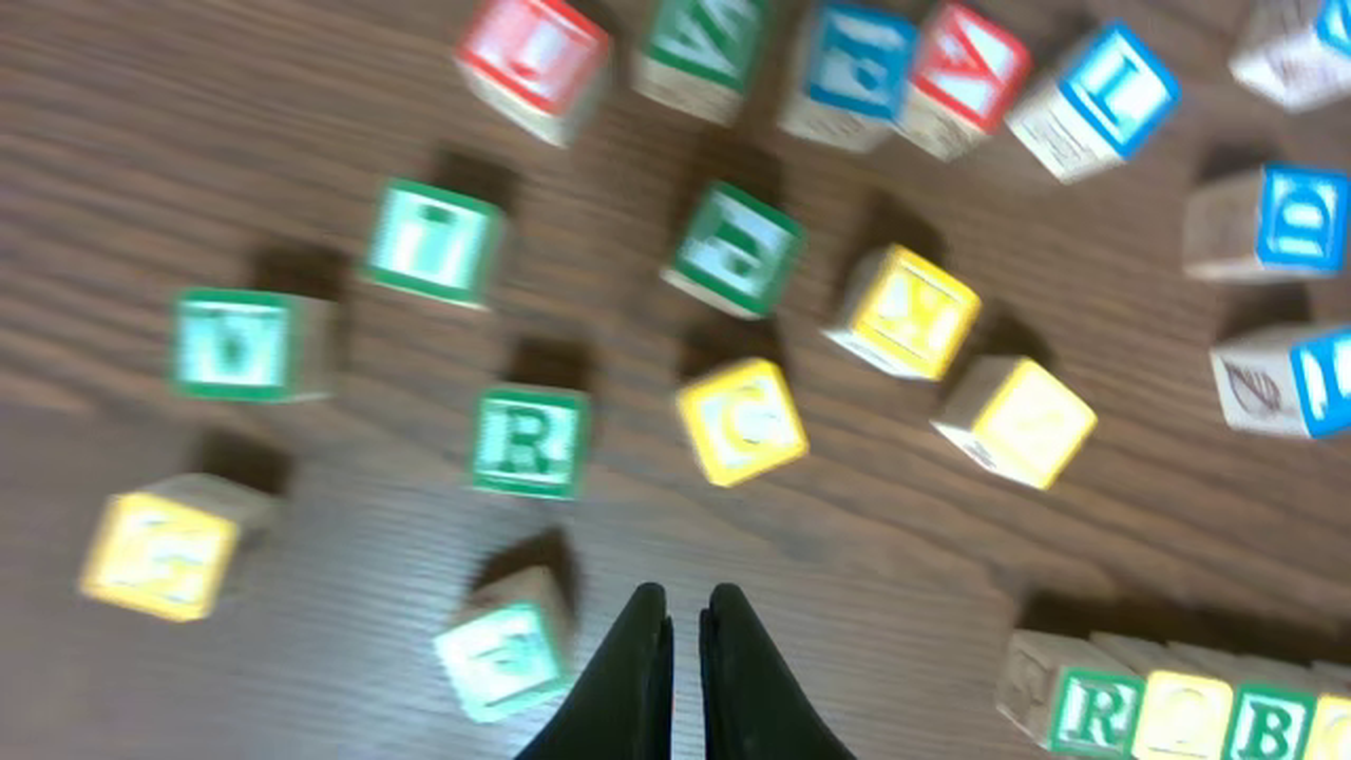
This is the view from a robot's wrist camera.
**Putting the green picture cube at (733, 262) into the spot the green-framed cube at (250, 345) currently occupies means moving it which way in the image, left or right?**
left

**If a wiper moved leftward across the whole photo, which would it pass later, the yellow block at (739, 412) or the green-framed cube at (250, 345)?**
the green-framed cube

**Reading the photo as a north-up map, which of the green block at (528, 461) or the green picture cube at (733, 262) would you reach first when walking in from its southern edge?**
the green block

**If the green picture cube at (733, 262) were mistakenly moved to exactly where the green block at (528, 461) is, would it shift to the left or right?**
left

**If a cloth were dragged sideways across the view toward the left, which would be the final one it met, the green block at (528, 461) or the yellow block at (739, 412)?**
the green block

